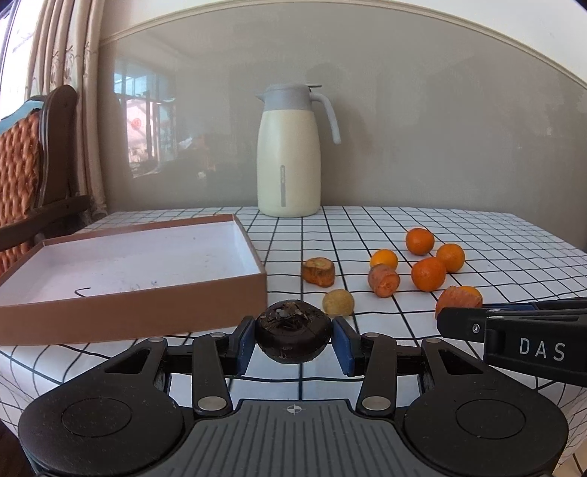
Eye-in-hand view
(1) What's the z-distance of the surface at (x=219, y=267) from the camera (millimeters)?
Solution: 339 millimeters
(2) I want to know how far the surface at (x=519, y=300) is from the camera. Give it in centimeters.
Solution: 23.8 centimeters
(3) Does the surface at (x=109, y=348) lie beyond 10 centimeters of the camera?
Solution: Yes
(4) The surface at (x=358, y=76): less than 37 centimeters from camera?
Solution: No
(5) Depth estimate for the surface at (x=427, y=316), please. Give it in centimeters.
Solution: 23.3 centimeters
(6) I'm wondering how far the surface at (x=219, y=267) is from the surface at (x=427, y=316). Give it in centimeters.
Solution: 24.4 centimeters
